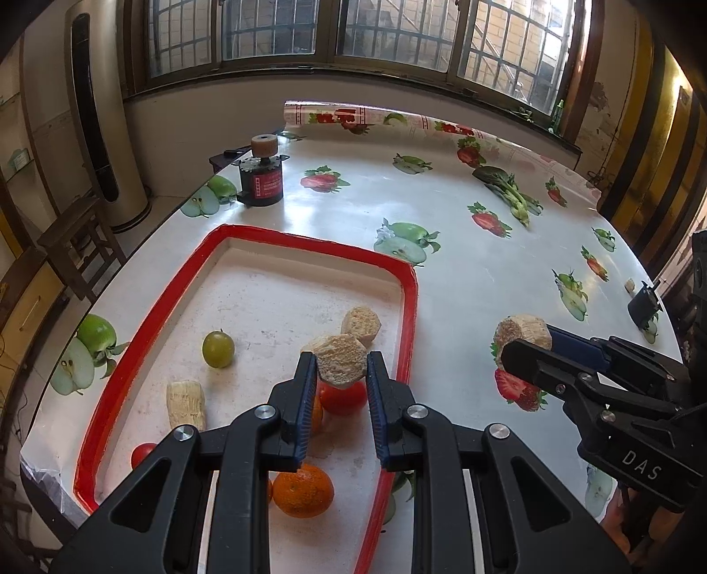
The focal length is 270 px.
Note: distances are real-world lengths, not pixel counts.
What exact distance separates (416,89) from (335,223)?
110.7 centimetres

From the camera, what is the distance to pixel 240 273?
258 millimetres

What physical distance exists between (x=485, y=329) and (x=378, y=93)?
1229mm

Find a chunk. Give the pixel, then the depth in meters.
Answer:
[341,360], 0.115 meters

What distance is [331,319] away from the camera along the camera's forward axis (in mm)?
232

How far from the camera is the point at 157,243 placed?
254mm

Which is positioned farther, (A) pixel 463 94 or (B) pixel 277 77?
(B) pixel 277 77

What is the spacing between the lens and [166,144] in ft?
4.418

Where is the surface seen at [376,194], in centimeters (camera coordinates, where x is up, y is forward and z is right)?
(13.9, 37.9, 5.3)

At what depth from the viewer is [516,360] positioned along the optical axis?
0.114 m

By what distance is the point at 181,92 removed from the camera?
42.37 inches

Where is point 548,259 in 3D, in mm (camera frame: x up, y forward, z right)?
(46, 330, 323)

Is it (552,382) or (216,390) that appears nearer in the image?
(552,382)

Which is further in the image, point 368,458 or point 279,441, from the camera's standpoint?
point 368,458

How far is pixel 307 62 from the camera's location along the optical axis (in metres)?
1.025

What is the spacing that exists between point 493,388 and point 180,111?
6.139 ft

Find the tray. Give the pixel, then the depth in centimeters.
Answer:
[408, 309], 22.6 centimeters

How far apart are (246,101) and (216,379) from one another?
4.862 ft

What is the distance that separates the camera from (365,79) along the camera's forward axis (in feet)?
3.210
